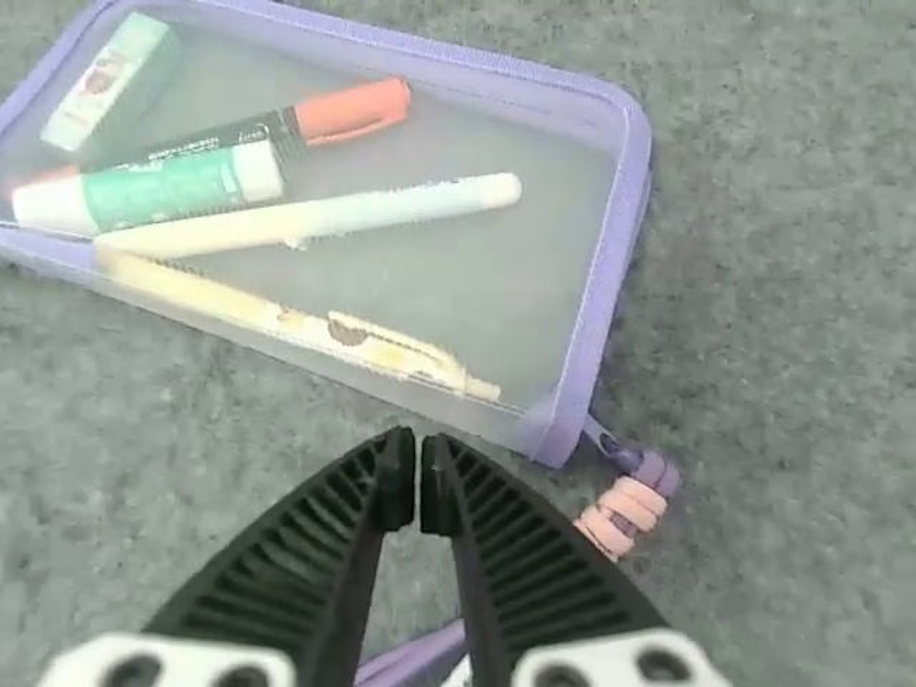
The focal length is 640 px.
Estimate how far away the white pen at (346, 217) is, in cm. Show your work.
Physical span ≈ 14.1 cm
Endpoints: (115, 251), (521, 192)
Span in the image = sqrt((521 - 115)^2 + (251 - 192)^2) = 410 px
Depth = focal length * physical span / span in the image = 640 * 14.1 / 410 = 22.0 cm
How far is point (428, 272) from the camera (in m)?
0.22
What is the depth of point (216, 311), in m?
0.21
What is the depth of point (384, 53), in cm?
25.2
